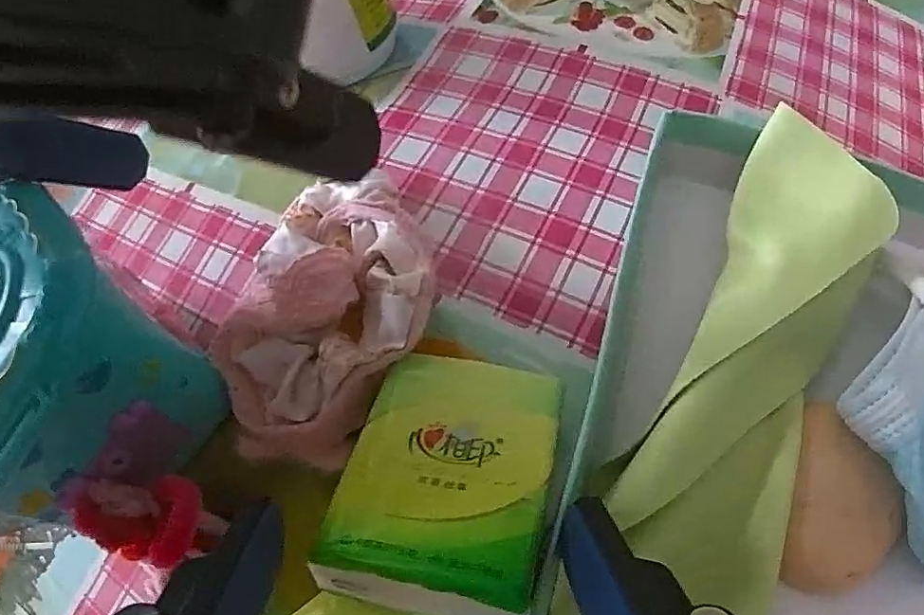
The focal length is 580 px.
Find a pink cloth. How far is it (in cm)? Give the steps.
Pixel: (303, 366)
Edge pixels: (243, 453), (399, 197)
Size in the image = √((399 − 243)² + (453 − 197)²) = 300 px
True size ≈ 9.0 cm
Distance = focal length × true size ÷ size in the image = 580 × 9.0 ÷ 300 = 17.4 cm
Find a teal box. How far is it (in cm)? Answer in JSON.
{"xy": [55, 384], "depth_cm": 11.1}
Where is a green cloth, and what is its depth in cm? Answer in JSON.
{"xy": [698, 498], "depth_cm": 12.6}
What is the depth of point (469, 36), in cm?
22.7
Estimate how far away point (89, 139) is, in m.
0.141
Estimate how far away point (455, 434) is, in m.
0.133
